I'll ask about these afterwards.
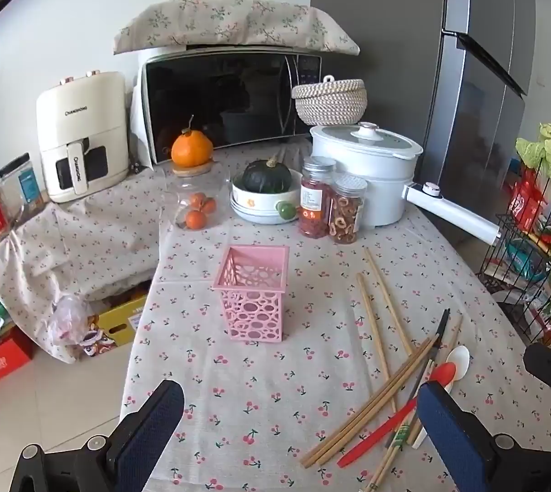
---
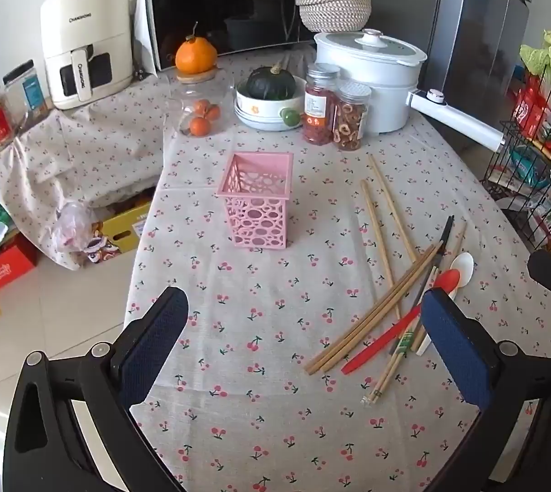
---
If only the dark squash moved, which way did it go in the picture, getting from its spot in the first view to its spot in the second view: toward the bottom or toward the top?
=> toward the top
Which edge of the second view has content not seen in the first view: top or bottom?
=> bottom
